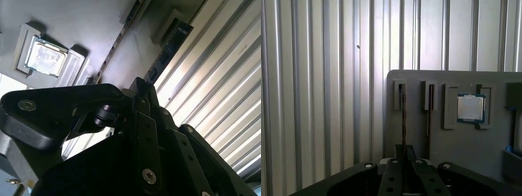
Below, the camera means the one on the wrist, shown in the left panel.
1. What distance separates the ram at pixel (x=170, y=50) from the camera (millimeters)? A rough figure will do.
137mm
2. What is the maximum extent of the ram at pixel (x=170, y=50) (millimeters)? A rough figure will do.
55mm
